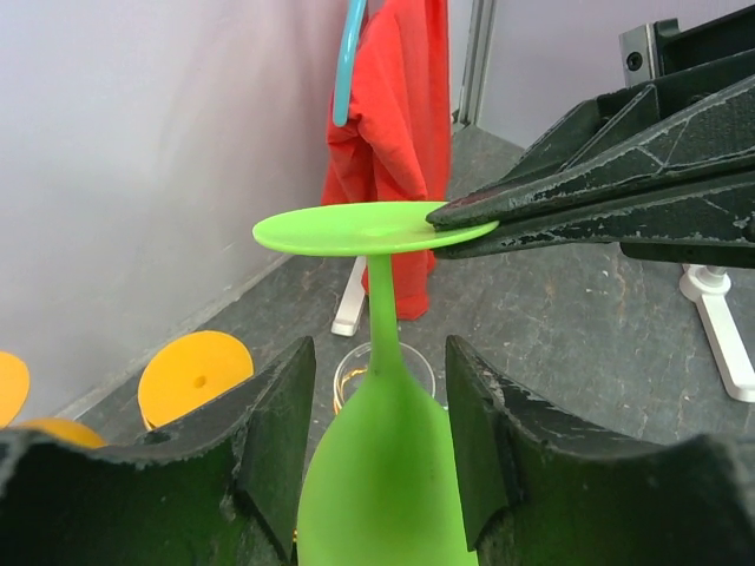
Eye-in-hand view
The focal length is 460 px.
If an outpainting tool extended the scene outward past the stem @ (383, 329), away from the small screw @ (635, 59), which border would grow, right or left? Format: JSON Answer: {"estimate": "left"}
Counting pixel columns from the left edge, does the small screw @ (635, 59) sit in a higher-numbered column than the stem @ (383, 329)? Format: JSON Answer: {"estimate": "yes"}
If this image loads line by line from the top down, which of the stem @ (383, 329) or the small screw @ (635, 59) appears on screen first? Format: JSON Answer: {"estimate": "the small screw"}
